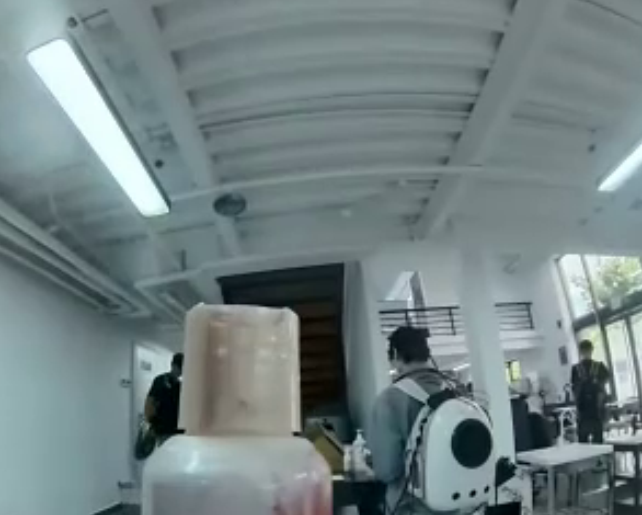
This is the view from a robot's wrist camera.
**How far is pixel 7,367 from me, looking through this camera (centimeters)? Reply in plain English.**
From where the picture was taken, pixel 7,367 is about 164.7cm away.

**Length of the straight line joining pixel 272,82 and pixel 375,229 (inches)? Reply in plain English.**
The 3D distance between pixel 272,82 and pixel 375,229 comes to 63.1in.

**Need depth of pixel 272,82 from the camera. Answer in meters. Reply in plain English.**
Measured from the camera, pixel 272,82 is 1.725m away.

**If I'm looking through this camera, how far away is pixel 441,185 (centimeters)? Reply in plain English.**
Pixel 441,185 has a depth from the camera of 256.5cm.

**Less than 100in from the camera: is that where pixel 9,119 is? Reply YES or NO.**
YES.

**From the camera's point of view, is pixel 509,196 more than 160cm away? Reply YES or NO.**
YES.

